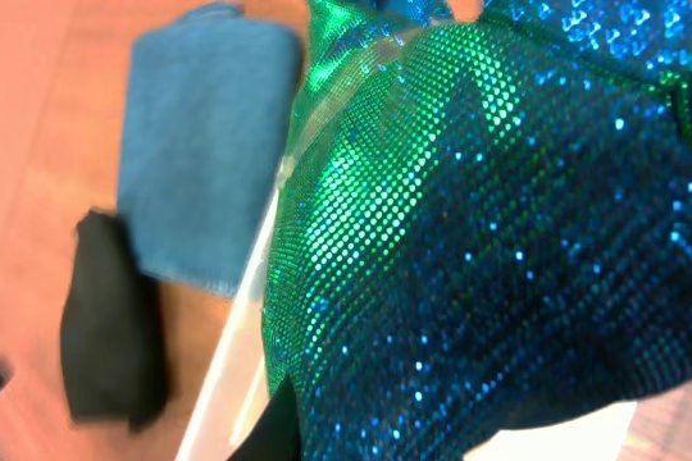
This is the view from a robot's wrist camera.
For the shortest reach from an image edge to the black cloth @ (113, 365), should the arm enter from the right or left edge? left
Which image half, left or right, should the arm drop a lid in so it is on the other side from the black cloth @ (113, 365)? right
